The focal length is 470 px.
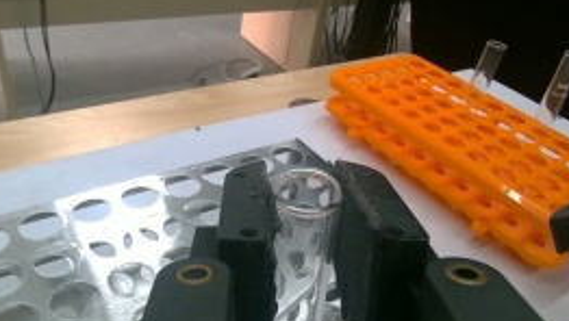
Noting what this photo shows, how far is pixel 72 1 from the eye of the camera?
53.85 inches

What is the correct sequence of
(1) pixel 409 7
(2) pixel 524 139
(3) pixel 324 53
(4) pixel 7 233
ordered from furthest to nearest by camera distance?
(3) pixel 324 53, (1) pixel 409 7, (2) pixel 524 139, (4) pixel 7 233

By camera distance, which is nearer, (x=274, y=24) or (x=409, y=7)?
(x=409, y=7)

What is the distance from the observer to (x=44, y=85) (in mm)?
1602

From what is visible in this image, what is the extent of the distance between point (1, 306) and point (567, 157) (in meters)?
0.397

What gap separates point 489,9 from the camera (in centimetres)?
127.5

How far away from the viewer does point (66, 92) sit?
1.721m

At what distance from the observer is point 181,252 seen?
0.668 ft

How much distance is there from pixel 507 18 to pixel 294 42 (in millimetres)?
917

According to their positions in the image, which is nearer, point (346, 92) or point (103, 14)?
point (346, 92)

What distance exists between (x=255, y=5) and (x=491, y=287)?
1.719 meters

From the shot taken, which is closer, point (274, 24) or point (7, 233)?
point (7, 233)

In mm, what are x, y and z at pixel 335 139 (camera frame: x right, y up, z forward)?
(46, 18, 443)

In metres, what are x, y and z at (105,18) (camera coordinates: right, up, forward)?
(-0.554, 0.438, 1.450)

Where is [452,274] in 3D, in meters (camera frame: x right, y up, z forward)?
(0.026, -0.018, 0.075)

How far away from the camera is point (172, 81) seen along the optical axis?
192.7cm

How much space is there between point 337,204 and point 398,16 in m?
1.580

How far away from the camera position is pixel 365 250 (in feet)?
0.278

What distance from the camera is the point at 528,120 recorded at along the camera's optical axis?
0.423m

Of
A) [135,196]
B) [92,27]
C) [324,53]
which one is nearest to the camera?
[135,196]

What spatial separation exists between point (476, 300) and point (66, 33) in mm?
2403

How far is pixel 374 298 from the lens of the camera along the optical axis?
8.2 centimetres

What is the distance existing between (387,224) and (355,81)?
0.375 m
